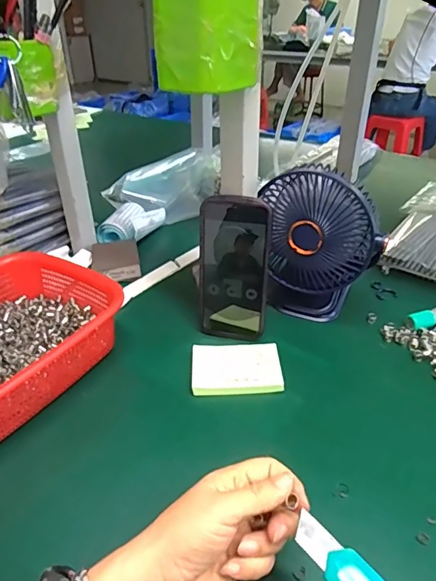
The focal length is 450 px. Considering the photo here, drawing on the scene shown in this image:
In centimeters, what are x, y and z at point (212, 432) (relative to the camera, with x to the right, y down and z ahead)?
(-0.5, 13.8, 43.3)

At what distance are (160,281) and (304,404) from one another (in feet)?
0.986

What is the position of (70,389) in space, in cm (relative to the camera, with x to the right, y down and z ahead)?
(-15.6, 10.5, 47.5)

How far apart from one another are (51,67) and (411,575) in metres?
0.639

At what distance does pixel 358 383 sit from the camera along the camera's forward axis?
478 mm

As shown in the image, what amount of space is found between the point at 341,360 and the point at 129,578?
0.330 m

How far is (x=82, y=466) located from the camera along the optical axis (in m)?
0.408

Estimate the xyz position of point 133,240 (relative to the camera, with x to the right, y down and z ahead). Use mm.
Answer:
(-139, -83, 742)

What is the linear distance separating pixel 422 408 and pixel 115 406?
31.0cm

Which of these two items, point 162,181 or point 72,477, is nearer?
point 72,477

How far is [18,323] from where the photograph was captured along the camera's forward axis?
0.526 m

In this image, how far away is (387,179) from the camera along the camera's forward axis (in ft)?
3.680

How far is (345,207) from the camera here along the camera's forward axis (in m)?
0.517

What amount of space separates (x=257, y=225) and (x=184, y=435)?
8.99 inches

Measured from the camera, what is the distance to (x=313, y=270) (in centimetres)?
54.1

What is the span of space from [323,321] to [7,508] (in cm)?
39.8

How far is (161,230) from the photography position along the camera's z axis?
833mm

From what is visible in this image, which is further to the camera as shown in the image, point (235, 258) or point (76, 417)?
point (235, 258)

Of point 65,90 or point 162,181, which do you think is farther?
point 162,181

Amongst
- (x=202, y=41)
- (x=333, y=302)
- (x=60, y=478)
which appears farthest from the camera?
(x=333, y=302)

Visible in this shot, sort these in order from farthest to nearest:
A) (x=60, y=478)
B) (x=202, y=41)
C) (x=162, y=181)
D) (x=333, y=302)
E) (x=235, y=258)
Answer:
(x=162, y=181) > (x=333, y=302) > (x=235, y=258) > (x=60, y=478) > (x=202, y=41)

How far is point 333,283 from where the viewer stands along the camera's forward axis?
537 mm

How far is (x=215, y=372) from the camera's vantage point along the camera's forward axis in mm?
482
